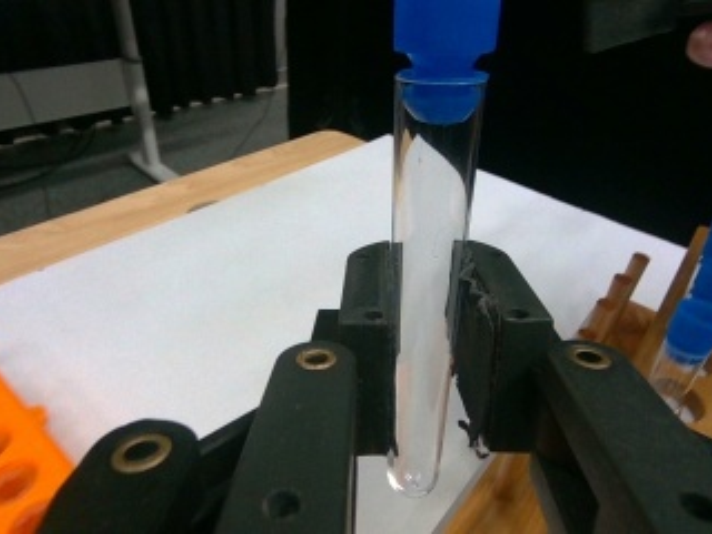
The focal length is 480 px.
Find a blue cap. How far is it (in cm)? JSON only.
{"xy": [701, 321], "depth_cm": 16.1}
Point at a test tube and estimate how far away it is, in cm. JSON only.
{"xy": [439, 105], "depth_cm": 6.3}
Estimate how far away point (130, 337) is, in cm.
29.7
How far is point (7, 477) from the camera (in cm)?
17.6
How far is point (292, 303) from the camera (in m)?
0.34
